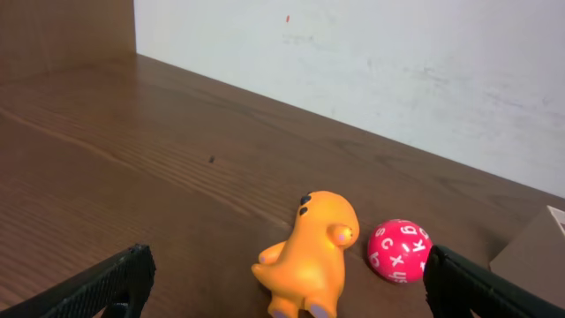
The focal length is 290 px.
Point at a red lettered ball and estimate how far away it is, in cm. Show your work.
Pixel: (401, 244)
Endpoints: (389, 279), (407, 221)
Size in the image = √((407 - 389)² + (279 - 221)²) = 61 px
True size ≈ 6.2 cm
Depth = focal length × true size / size in the image = 290 × 6.2 / 61 = 29.5 cm
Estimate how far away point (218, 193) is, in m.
0.358
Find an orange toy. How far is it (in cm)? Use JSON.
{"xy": [298, 269], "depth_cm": 22.1}
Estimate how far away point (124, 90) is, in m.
0.523
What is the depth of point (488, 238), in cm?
40.2
